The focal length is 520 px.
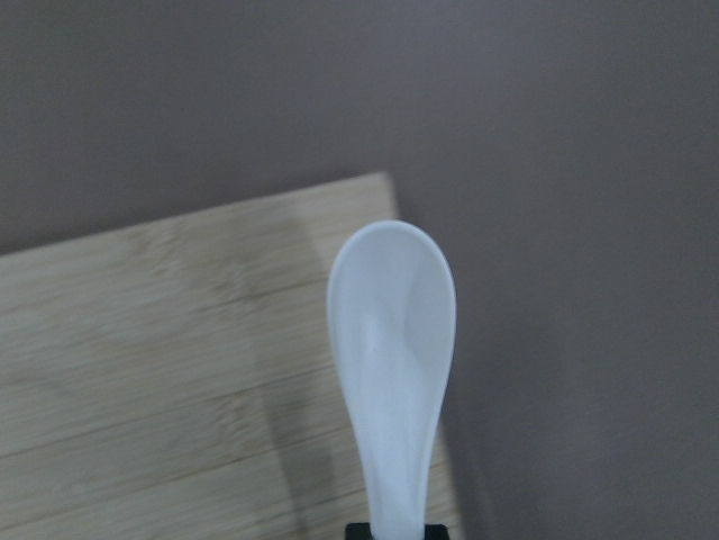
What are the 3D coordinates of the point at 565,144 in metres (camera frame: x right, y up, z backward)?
(0.089, 0.056, -0.227)

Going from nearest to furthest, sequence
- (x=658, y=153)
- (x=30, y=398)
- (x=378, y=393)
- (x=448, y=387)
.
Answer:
(x=378, y=393), (x=30, y=398), (x=448, y=387), (x=658, y=153)

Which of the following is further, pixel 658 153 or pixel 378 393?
pixel 658 153

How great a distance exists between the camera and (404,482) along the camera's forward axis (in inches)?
5.65

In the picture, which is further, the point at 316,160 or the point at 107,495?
the point at 316,160

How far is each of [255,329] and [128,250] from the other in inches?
2.05

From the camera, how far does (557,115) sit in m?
0.227

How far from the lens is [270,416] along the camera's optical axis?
18.4 cm

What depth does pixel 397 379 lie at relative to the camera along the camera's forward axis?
0.154m

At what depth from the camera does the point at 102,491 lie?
0.174 meters

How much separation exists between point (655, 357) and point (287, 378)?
0.516 feet

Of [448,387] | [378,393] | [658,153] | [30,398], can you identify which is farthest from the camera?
[658,153]

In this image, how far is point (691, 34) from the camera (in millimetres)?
241

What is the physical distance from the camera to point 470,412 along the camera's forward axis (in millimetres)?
209

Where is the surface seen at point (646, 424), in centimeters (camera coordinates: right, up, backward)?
(12.1, -6.4, -22.0)

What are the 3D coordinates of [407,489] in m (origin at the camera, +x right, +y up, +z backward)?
(0.013, -0.059, -0.143)

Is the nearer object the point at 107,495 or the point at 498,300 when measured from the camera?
the point at 107,495

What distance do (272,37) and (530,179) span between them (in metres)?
0.122

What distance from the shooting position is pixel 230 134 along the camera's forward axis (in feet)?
0.671

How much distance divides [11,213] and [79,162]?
0.098 ft

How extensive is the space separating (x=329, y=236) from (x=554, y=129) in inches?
4.40

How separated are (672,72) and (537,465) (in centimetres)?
18.6

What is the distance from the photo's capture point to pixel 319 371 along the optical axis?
0.188 m
